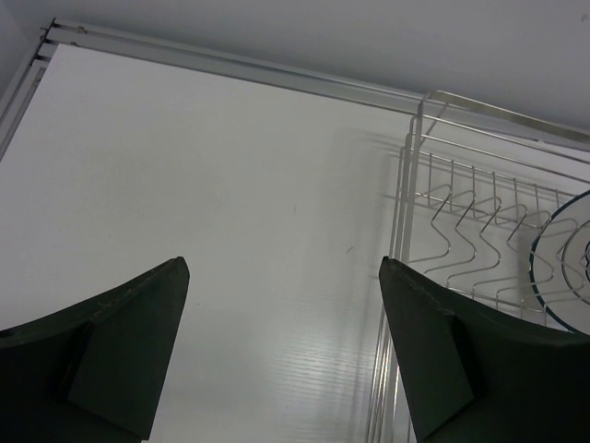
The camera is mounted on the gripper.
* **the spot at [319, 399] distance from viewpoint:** 36.3 centimeters
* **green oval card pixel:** not in view
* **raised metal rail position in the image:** [230, 64]
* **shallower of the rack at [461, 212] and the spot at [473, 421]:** the spot at [473, 421]
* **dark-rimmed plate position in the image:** [564, 268]
